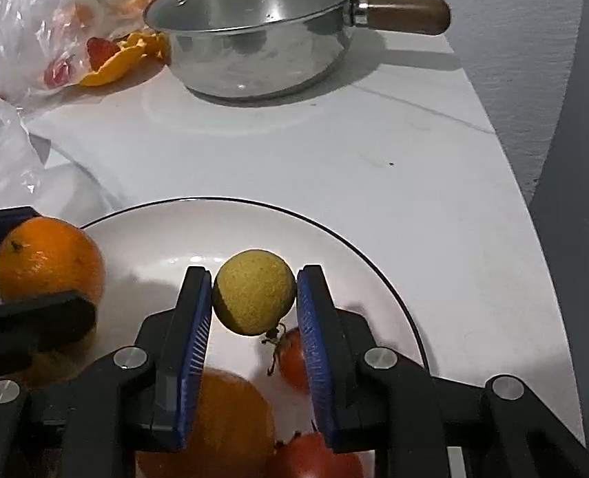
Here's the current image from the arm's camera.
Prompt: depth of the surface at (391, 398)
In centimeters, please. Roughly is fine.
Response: 7 centimeters.

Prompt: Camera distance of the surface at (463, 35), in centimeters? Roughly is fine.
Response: 53 centimeters.

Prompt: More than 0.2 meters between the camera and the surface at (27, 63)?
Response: Yes.

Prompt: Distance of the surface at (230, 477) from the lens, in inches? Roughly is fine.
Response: 4 inches.

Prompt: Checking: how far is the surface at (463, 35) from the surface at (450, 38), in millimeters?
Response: 22 millimeters.

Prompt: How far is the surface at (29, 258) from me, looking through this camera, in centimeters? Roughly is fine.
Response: 11 centimeters.

